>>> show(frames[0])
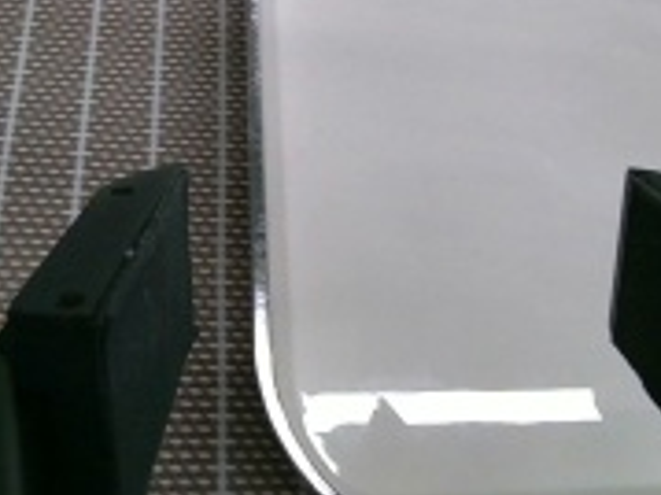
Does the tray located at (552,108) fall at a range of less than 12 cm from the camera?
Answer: No
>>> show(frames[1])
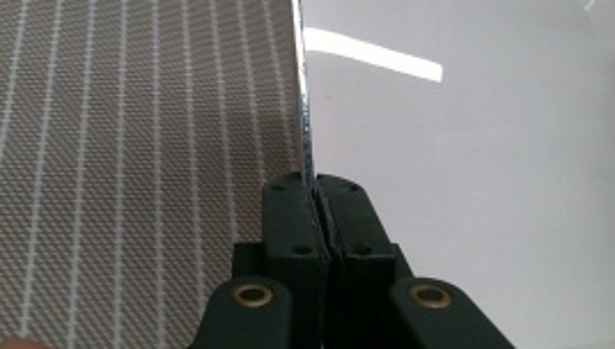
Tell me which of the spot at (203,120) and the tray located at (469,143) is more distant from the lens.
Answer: The spot at (203,120)
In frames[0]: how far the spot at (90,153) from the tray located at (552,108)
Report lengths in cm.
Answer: 9.9 cm
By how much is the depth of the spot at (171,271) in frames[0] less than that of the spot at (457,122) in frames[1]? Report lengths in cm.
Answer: 7.7 cm
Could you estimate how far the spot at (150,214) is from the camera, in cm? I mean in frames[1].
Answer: 16.3 cm
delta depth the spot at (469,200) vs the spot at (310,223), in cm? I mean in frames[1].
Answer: 6.8 cm
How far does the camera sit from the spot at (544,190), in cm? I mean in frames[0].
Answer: 16.6 cm
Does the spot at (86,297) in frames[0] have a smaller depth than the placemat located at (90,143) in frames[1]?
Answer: Yes
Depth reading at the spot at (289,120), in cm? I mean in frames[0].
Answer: 15.7 cm
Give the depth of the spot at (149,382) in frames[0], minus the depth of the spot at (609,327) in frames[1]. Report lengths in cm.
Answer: -7.4 cm
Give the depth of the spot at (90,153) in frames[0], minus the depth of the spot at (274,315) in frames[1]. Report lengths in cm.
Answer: 7.9 cm
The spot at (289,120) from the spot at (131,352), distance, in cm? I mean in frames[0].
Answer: 9.2 cm
